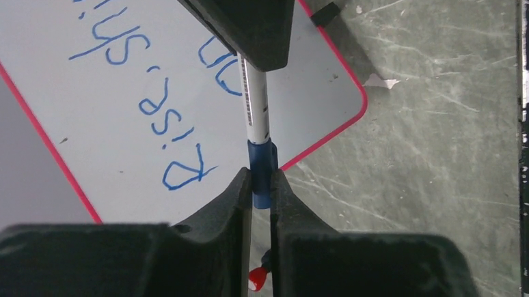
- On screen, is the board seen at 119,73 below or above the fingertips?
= above
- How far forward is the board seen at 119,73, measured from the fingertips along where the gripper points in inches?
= 5.9
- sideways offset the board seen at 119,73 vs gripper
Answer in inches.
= left: 6.0
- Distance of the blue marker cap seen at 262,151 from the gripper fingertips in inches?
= 0.8
